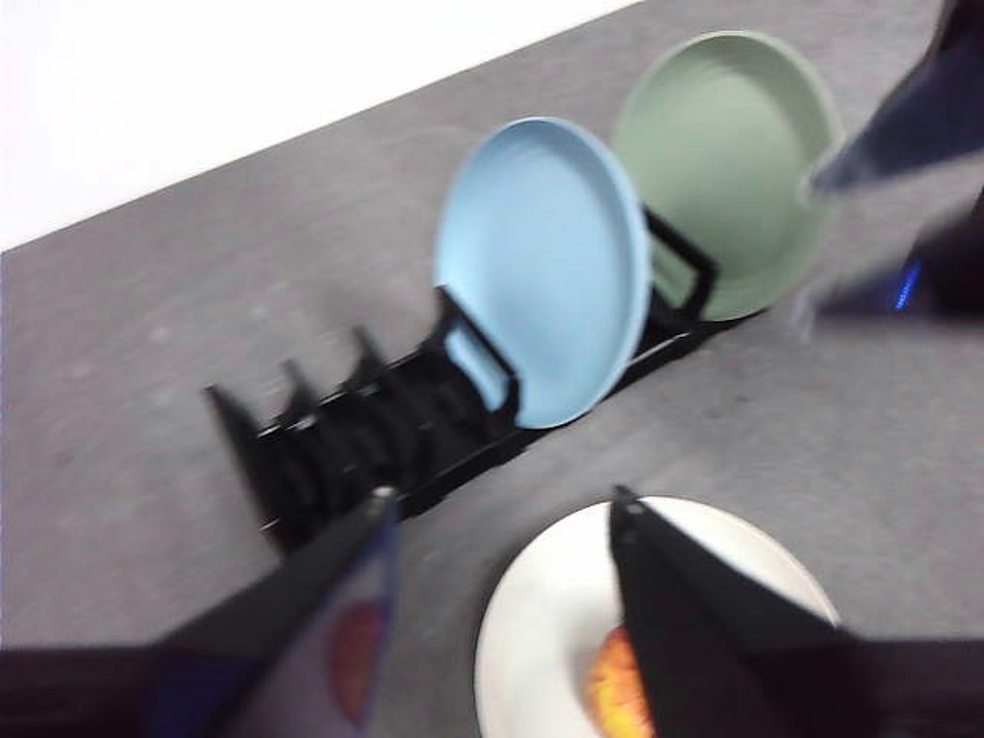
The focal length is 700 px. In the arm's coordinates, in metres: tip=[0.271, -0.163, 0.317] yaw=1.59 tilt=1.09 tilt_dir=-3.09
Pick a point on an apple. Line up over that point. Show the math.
Apple: at (614, 683)
Going straight down, the gripper lands: below the picture
Error right in the picture ~ 0.035 m
Error up in the picture ~ 0.044 m
Picture right, in the arm's axes = (cos(yaw), sin(yaw)) = (cos(1.59), sin(1.59)) = (-0.019, 1.000)
Picture up, in the arm's axes = (-sin(yaw), cos(yaw)) = (-1.000, -0.019)
Move = error right * picture right + error up * picture up = 0.035 * (-0.019, 1.000) + 0.044 * (-1.000, -0.019) = (-0.045, 0.034) m
Goal = tip + move = (0.271, -0.163) + (-0.045, 0.034) = (0.226, -0.129) m
Length of the move = sqrt((-0.045)**2 + 0.034**2) = 0.056 m
Lined up already (within 0.02 m)? 0.056 >= 0.02, so no
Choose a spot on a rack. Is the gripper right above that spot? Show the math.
Rack: at (340, 446)
Going straight down, the gripper lands: below the picture
Error right in the picture ~ -0.134 m
Error up in the picture ~ 0.218 m
Picture right, in the arm's axes = (cos(yaw), sin(yaw)) = (cos(1.59), sin(1.59)) = (-0.019, 1.000)
Picture up, in the arm's axes = (-sin(yaw), cos(yaw)) = (-1.000, -0.019)
Move = error right * picture right + error up * picture up = -0.134 * (-0.019, 1.000) + 0.218 * (-1.000, -0.019) = (-0.215, -0.138) m
Goal = tip + move = (0.271, -0.163) + (-0.215, -0.138) = (0.056, -0.301) m
Length of the move = sqrt((-0.215)**2 + (-0.138)**2) = 0.255 m
Lined up (within 0.02 m)? 0.255 >= 0.02, so no
